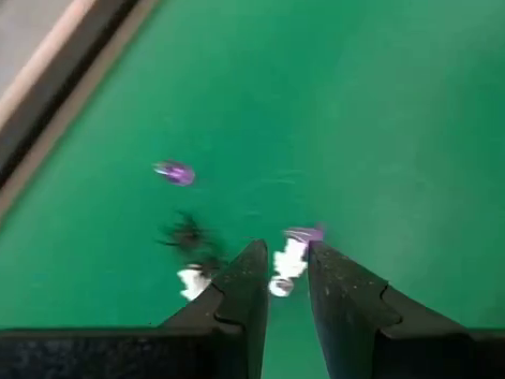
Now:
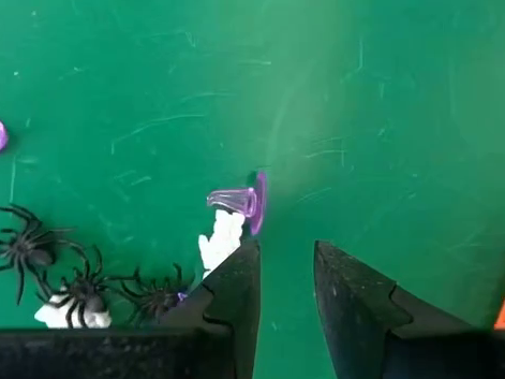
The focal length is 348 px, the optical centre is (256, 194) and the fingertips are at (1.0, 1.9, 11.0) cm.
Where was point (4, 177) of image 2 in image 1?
[185, 197]
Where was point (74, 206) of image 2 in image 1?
[213, 219]
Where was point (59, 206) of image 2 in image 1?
[207, 217]
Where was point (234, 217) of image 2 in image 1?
[299, 244]
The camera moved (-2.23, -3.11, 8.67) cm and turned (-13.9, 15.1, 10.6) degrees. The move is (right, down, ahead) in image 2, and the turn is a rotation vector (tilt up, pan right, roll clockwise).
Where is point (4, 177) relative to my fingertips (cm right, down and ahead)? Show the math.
Same point in image 1: (185, 197)
Lens distortion: small
Without the rotation = (185, 197) rotated by (13.9, -15.1, -10.6) degrees = (72, 131)
Shift in x = 72 - 4 = 68 px
Pixels from centre = 72 - 256 = -184 px
Depth = (focal length × move right - pixels from centre × move ahead) / shift = (348 × (-2.23) - (-184) × 8.67) / 68 = (-776.04 - (-1595.28)) / 68 = 819.24 / 68 = 12.0 cm
Right of the camera = (x - centre x) × depth / focal length = (4 - 256) × 12.0 / 348 = -8.7 cm
Down from the camera = (y - centre y) × depth / focal length = (177 - 194) × 12.0 / 348 = -0.6 cm
Offset = (right, down, depth) - fingertips = (-8.7, -0.6, 12.0) - (1.0, 1.9, 11.0) = (-9.7, -2.5, 1.0) cm
Between the fingers? no
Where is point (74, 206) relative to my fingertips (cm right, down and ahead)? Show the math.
Same point in image 1: (213, 219)
Lens distortion: small
Without the rotation = (213, 219) rotated by (13.9, -15.1, -10.6) degrees = (111, 150)
Shift in y = 150 - 206 = -56 px
Pixels from centre = 150 - 194 = -44 px
Depth = (focal length × move down - pixels from centre × move ahead) / shift = (348 × (-3.11) - (-44) × 8.67) / (-56) = (-1082.28 - (-381.48)) / (-56) = -700.8 / (-56) = 12.5 cm
Right of the camera = (x - centre x) × depth / focal length = (74 - 256) × 12.5 / 348 = -6.5 cm
Down from the camera = (y - centre y) × depth / focal length = (206 - 194) × 12.5 / 348 = 0.4 cm
Offset = (right, down, depth) - fingertips = (-6.5, 0.4, 12.5) - (1.0, 1.9, 11.0) = (-7.5, -1.5, 1.5) cm
Between the fingers? no
